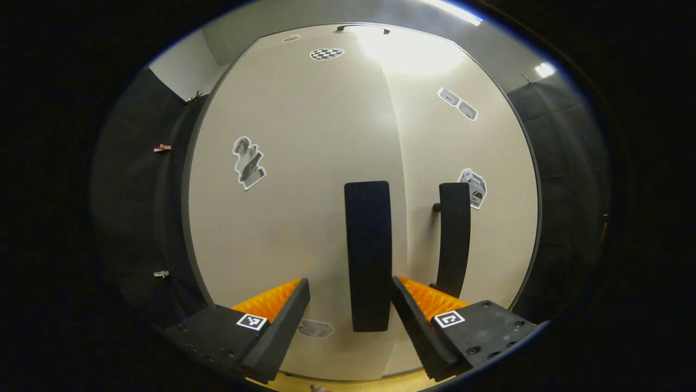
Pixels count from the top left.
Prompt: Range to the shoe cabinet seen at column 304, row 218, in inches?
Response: 5.9in.

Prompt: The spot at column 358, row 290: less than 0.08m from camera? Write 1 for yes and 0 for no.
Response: 0

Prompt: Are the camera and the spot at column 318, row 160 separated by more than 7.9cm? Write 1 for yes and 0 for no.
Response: 1

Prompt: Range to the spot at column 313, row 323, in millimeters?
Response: 145mm.

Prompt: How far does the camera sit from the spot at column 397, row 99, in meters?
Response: 0.157m.

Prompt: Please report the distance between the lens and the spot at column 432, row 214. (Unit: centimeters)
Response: 14.9cm.

